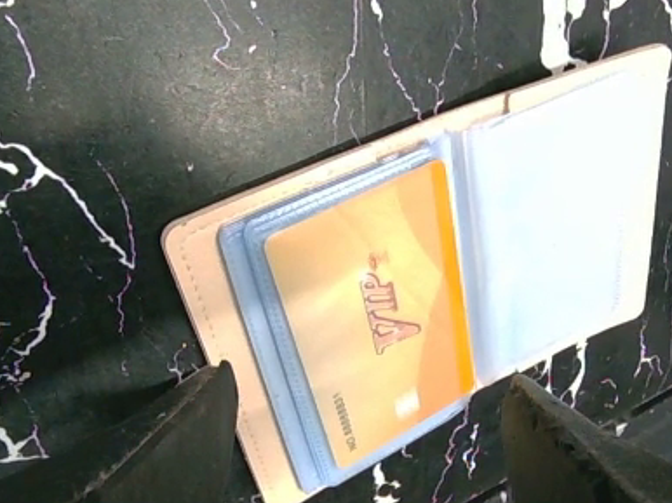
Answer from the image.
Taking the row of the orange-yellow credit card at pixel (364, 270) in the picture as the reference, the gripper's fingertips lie below it.
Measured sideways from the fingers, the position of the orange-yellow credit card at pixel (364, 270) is 0.1cm to the left.
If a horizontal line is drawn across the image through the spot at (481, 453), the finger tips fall above it.
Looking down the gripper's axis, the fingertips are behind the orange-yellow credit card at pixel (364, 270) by 4.2cm.
